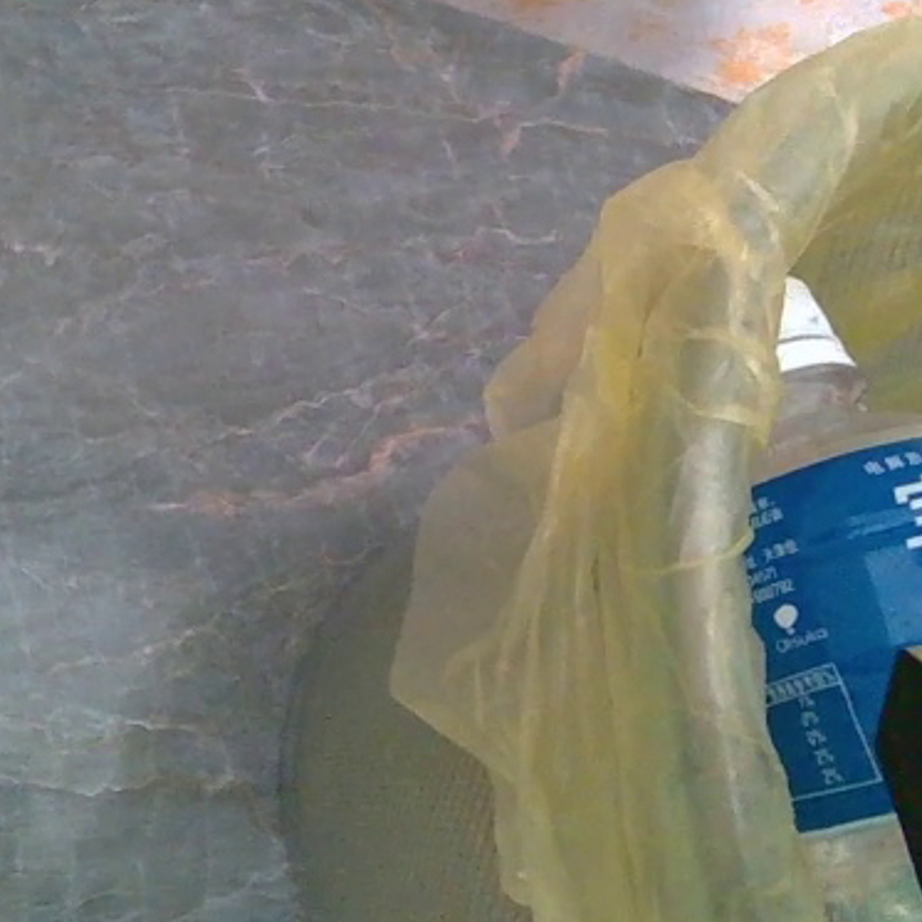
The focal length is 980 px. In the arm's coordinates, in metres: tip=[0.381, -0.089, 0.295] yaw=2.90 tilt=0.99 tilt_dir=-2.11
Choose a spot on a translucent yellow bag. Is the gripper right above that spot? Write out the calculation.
Translucent yellow bag: at (673, 488)
Spot straight below the gripper: (78, 796)
Error right in the picture ≈ 0.041 m
Error up in the picture ≈ 0.029 m
Picture right, in the arm's axes = (cos(yaw), sin(yaw)) = (cos(2.90), sin(2.90)) = (-0.971, 0.239)
Picture up, in the arm's axes = (-sin(yaw), cos(yaw)) = (-0.239, -0.971)
Move = error right × picture right + error up × picture up = 0.041 × (-0.971, 0.239) + 0.029 × (-0.239, -0.971) = (-0.047, -0.018) m
Target = tip + move = (0.381, -0.089) + (-0.047, -0.018) = (0.334, -0.107) m
Distance to move = √((-0.047)² + (-0.018)²) = 0.050 m
Lined up (within 0.02 m)? 0.050 ≥ 0.02, so no
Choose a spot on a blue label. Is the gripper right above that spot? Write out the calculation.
Blue label: at (920, 587)
Spot straight below the gripper: (78, 796)
Error right in the picture ≈ 0.080 m
Error up in the picture ≈ 0.018 m
Picture right, in the arm's axes = (cos(yaw), sin(yaw)) = (cos(2.90), sin(2.90)) = (-0.971, 0.239)
Picture up, in the arm's axes = (-sin(yaw), cos(yaw)) = (-0.239, -0.971)
Move = error right × picture right + error up × picture up = 0.080 × (-0.971, 0.239) + 0.018 × (-0.239, -0.971) = (-0.082, 0.002) m
Target = tip + move = (0.381, -0.089) + (-0.082, 0.002) = (0.299, -0.087) m
Distance to move = √((-0.082)² + 0.002²) = 0.082 m
Lined up (within 0.02 m)? 0.082 ≥ 0.02, so no
